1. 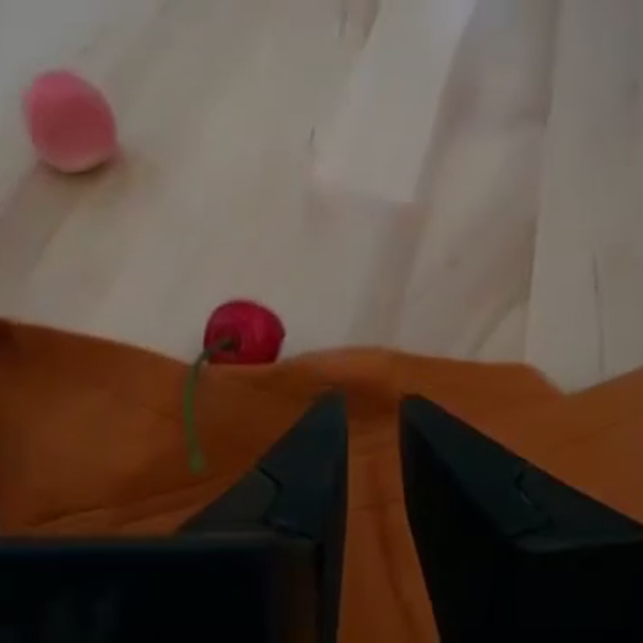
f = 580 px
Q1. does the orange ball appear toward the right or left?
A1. Left

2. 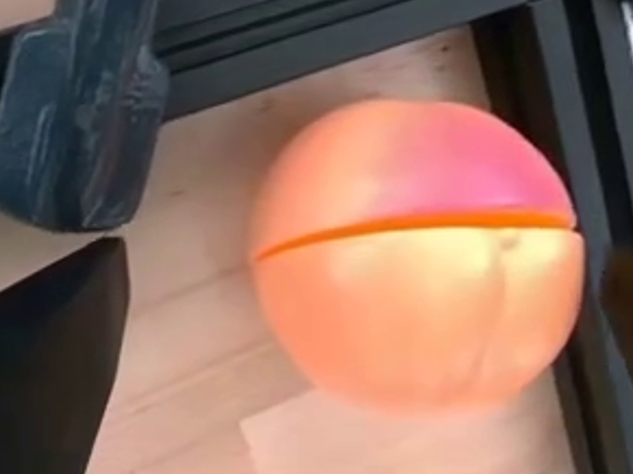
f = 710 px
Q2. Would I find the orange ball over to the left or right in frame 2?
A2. Right

